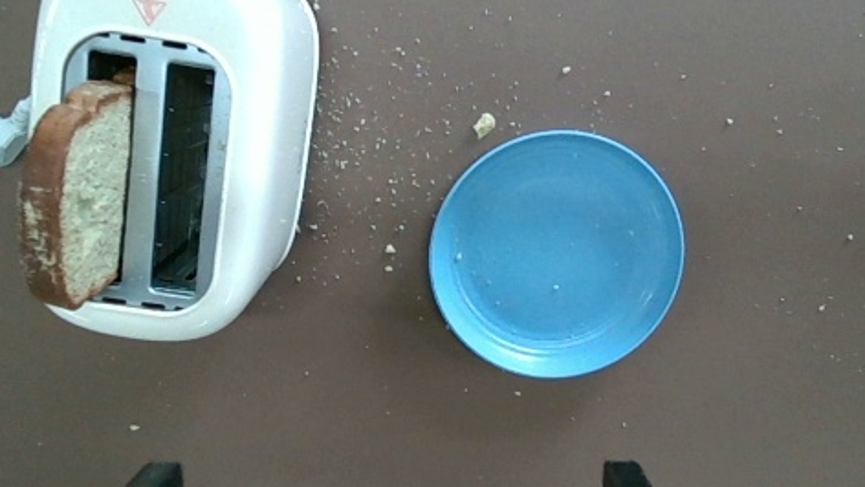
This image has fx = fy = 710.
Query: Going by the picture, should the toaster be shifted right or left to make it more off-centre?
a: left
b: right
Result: a
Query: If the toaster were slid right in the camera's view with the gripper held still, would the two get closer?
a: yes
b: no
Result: a
